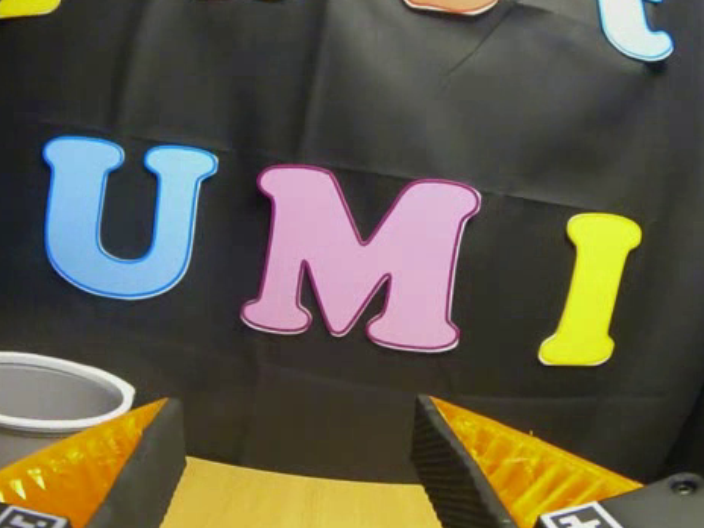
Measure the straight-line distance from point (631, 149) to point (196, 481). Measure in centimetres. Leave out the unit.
97.5
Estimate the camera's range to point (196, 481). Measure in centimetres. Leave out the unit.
71.5
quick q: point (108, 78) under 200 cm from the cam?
Yep.
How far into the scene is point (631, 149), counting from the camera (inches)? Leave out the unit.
28.6
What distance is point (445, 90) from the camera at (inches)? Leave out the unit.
28.7
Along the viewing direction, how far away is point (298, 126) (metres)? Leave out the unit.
0.742
